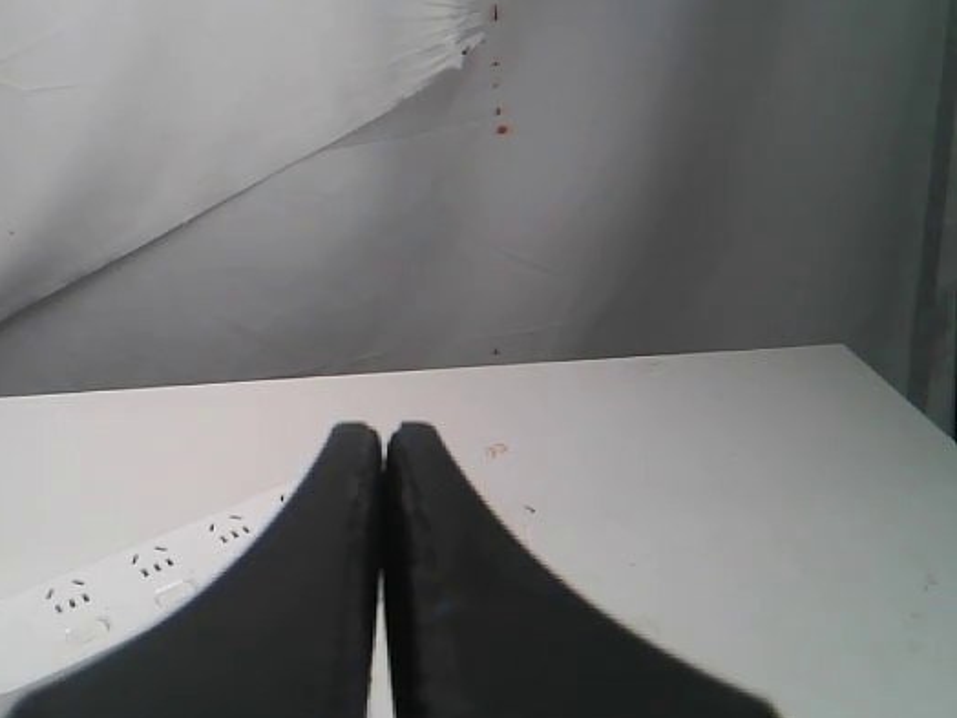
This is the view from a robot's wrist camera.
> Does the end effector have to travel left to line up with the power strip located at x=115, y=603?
Yes
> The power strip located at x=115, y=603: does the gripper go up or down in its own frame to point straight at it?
Down
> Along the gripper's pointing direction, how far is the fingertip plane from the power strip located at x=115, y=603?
24.5 cm
